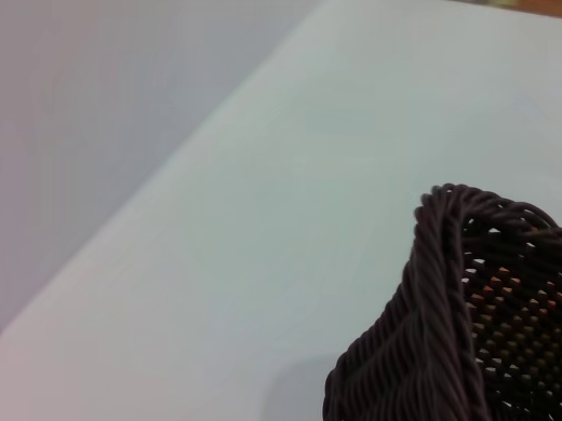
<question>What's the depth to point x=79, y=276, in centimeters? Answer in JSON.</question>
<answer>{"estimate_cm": 48.8}</answer>
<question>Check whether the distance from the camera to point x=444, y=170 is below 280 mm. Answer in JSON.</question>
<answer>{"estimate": false}</answer>
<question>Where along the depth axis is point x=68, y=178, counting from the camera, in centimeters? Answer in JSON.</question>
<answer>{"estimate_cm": 47.6}</answer>
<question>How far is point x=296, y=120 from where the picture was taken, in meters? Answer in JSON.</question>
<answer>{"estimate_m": 0.647}</answer>
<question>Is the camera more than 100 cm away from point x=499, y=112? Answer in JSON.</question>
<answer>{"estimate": false}</answer>
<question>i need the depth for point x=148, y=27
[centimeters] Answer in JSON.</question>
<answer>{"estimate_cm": 51.0}</answer>
